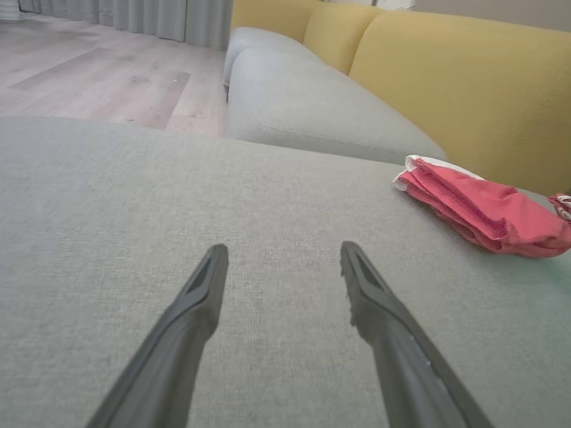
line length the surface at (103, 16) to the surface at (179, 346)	161.5 inches
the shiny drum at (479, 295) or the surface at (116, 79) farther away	not in this picture
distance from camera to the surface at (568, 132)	25.9 inches
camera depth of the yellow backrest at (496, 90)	28.8 inches
